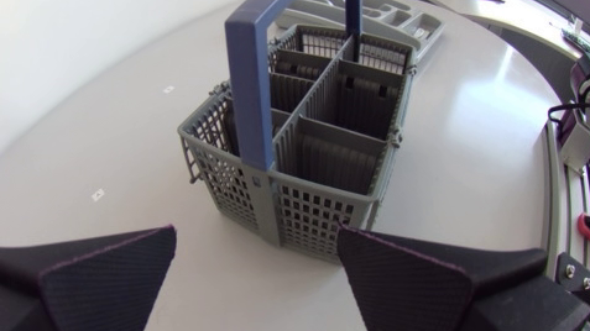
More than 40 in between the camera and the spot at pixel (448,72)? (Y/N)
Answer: N
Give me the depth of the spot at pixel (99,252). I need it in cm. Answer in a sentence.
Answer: The range from the camera to the spot at pixel (99,252) is 5.2 cm.
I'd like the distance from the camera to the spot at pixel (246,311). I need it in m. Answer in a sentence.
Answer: From the lens, the spot at pixel (246,311) is about 0.218 m away.
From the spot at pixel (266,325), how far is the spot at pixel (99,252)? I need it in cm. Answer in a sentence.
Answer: The straight-line distance between the spot at pixel (266,325) and the spot at pixel (99,252) is 19.7 cm.
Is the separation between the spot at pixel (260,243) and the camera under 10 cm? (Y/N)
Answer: N
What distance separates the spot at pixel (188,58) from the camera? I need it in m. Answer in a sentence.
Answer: The spot at pixel (188,58) lies at roughly 0.526 m from the camera.
